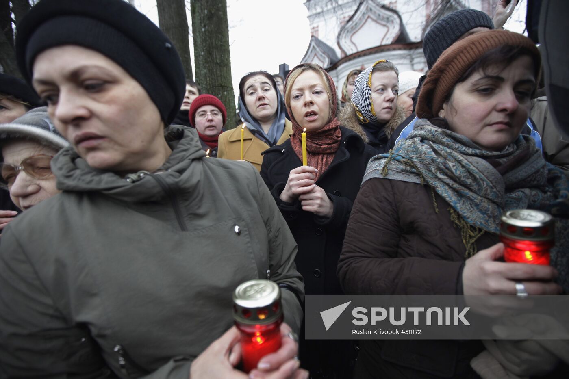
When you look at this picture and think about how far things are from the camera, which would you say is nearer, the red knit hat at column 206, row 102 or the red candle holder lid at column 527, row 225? red candle holder lid
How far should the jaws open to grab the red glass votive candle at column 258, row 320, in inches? 2.5
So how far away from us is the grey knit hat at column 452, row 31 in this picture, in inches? 43.4
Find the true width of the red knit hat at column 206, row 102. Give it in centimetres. 19.4
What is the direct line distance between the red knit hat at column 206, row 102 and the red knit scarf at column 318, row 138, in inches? 38.8
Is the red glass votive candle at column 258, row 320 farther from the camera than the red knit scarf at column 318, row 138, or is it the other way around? red knit scarf
